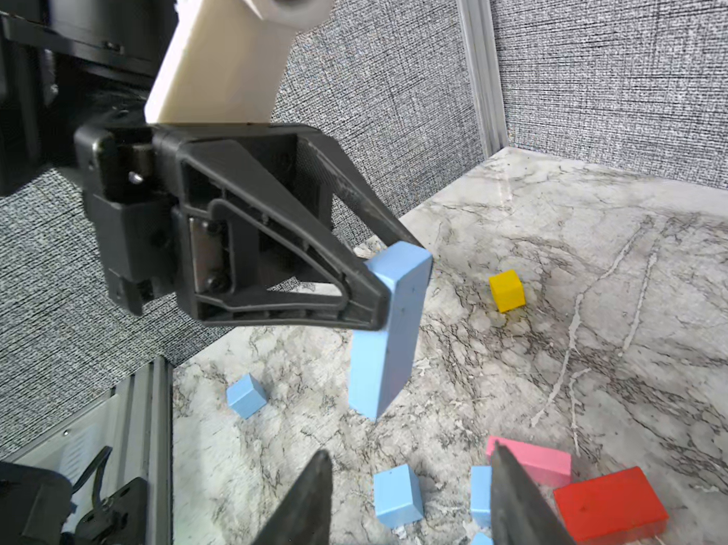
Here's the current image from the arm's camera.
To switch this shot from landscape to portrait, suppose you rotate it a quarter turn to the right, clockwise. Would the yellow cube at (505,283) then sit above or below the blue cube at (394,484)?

Below

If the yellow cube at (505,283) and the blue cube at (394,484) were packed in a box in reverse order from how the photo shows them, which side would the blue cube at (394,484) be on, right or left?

Right

